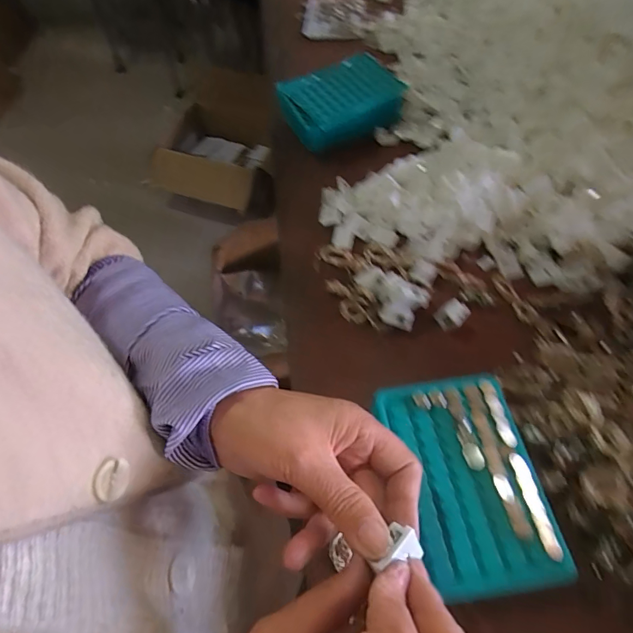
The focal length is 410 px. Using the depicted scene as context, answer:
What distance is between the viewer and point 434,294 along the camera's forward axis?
404 mm

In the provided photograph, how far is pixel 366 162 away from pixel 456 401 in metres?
0.360

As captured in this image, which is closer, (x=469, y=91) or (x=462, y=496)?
(x=462, y=496)

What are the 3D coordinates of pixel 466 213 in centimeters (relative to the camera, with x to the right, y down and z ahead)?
(15.4, -10.5, 42.4)

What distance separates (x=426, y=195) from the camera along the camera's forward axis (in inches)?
16.95

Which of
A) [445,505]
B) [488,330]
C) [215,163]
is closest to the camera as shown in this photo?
[445,505]

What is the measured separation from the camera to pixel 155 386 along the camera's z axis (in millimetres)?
260

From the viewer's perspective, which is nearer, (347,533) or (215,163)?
(347,533)

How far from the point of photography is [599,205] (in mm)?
416

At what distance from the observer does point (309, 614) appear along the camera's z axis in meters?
0.195

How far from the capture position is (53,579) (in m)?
0.194

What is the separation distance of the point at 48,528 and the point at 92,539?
0.031 metres

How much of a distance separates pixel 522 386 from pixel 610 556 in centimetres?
12.1

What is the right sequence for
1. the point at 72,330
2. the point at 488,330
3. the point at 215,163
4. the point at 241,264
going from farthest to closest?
1. the point at 215,163
2. the point at 241,264
3. the point at 488,330
4. the point at 72,330

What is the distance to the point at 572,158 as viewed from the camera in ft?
1.384

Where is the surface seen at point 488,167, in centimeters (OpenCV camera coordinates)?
(18.4, -16.1, 44.4)

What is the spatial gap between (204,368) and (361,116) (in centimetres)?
39.9

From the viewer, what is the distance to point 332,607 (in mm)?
197

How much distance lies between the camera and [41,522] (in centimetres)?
19.4

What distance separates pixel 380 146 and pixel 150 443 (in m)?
0.447

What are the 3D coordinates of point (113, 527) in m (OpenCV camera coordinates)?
(-0.117, 0.121, 0.236)

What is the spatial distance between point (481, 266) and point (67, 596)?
41.3cm

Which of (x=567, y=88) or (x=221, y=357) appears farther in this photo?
(x=567, y=88)
